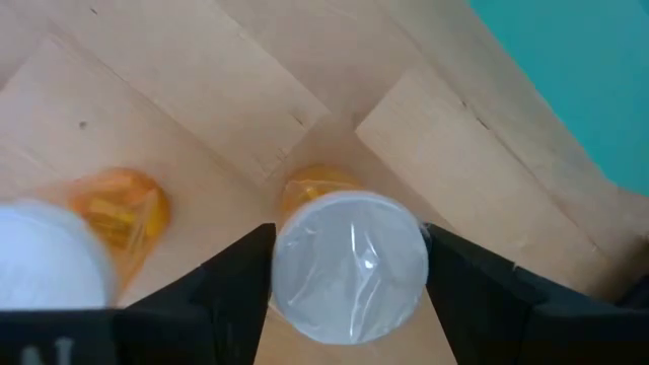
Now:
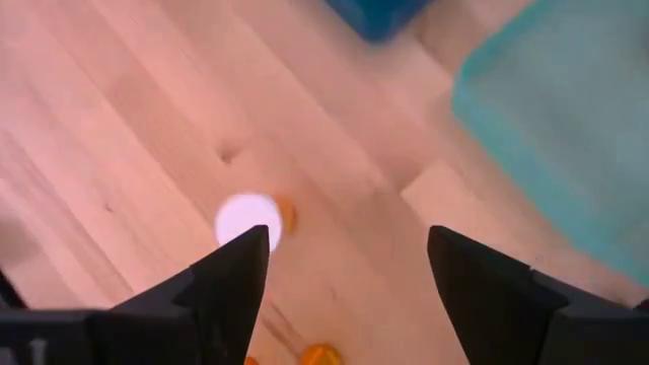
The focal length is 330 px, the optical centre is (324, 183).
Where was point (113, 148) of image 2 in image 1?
out of view
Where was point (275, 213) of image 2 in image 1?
[68, 248]
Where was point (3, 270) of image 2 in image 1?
out of view
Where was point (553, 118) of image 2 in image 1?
out of view
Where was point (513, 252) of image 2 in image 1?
[531, 206]
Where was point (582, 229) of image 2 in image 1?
[620, 156]
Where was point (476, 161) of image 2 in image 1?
[478, 62]
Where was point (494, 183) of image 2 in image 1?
[506, 98]
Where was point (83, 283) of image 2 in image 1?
out of view
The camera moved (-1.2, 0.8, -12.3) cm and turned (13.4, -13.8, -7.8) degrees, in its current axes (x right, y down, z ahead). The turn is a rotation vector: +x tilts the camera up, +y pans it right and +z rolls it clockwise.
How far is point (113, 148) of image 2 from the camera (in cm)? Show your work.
Same point in image 1: out of view, so can't triangulate
Estimated depth ≈ 29.1 cm
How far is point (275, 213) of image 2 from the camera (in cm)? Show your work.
Same point in image 1: (68, 248)
Lens distortion: small
With the camera's turn undone = (68, 248) rotated by (-13.4, 13.8, 7.8) degrees = (156, 289)
Disparity in x = 156 - 275 = -119 px
Pixels from centre = 156 - 324 = -168 px
Depth = (focal length × move right - pixels from centre × move ahead) / disparity = (330 × (-1.2) - (-168) × (-12.3)) / (-119) = (-396 - 2066.4) / (-119) = -2462.4 / (-119) = 20.7 cm
